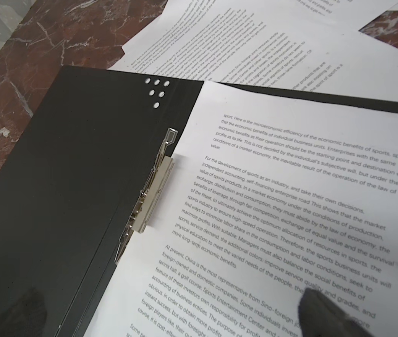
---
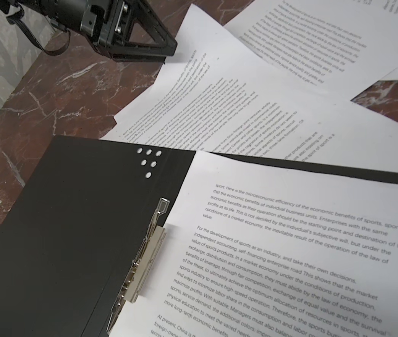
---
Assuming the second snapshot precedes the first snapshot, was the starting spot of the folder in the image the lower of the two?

yes

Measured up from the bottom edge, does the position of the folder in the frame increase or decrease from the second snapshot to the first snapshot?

increase

